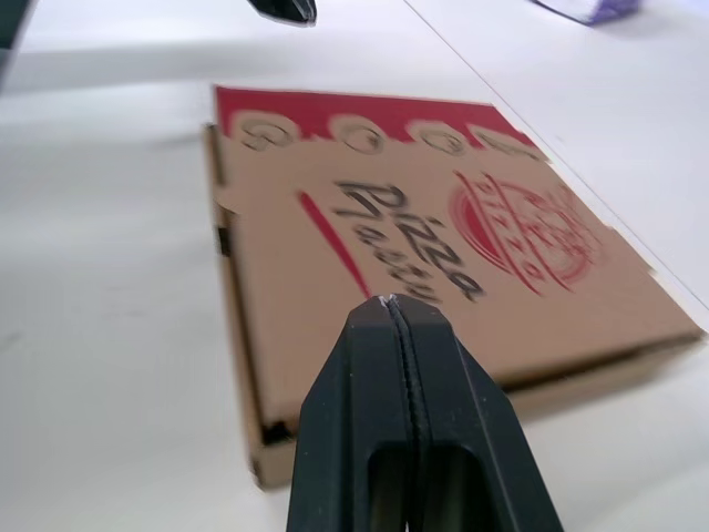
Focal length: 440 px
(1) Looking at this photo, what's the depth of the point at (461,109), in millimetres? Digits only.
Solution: 272
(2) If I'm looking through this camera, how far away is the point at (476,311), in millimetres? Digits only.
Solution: 163
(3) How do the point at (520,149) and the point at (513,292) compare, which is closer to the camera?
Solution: point at (513,292)
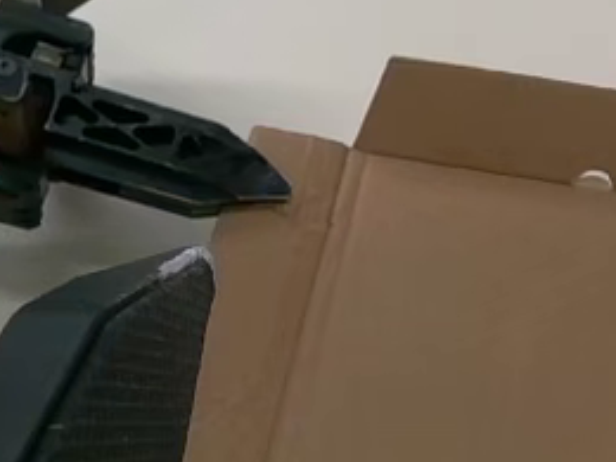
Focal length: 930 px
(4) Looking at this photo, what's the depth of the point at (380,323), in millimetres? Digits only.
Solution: 304
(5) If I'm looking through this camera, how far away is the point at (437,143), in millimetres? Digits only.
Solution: 356
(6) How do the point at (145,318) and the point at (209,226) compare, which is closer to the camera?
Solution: point at (145,318)
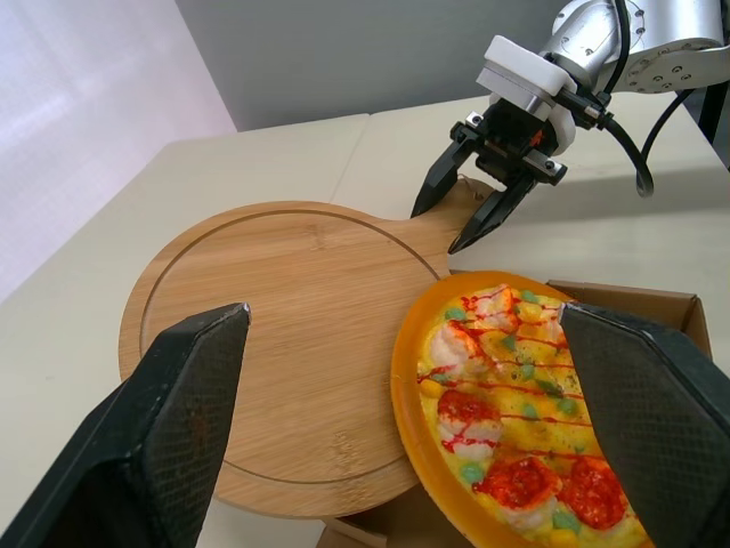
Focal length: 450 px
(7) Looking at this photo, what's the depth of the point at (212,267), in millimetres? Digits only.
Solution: 267
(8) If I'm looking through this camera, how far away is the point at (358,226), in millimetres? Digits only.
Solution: 308
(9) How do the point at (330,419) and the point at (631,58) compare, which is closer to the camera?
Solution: point at (330,419)
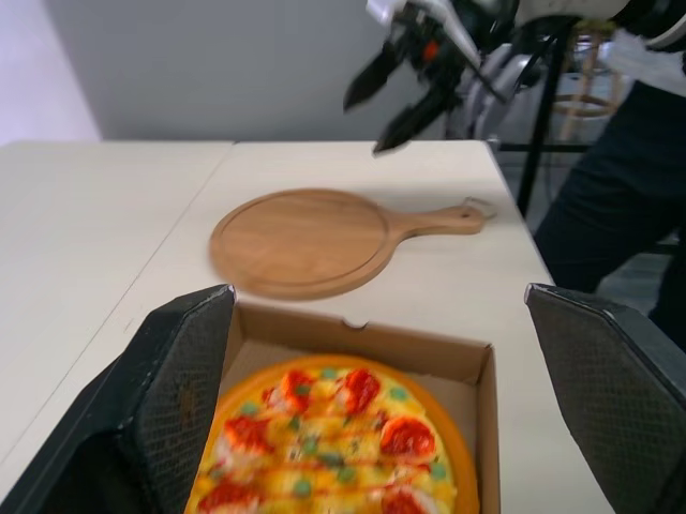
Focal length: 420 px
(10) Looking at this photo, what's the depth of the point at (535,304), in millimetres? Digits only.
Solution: 97
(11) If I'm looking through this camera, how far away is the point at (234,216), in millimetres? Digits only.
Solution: 472
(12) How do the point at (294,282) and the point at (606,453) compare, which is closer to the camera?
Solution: point at (606,453)
